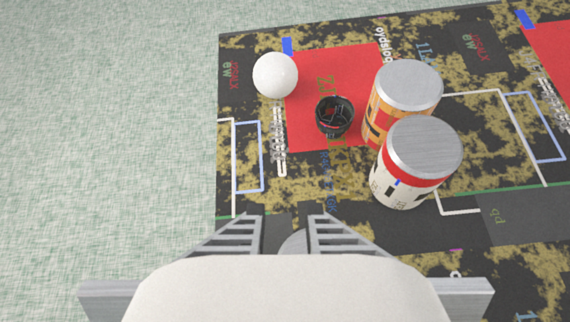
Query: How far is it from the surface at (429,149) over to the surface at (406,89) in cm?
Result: 7.6
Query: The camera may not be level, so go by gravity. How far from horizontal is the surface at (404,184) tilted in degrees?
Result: 90
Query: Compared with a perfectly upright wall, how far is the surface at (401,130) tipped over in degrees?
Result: 90
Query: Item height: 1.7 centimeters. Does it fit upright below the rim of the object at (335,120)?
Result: yes
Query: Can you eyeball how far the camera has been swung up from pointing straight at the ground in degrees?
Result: 26
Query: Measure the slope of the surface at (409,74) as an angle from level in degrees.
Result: 0
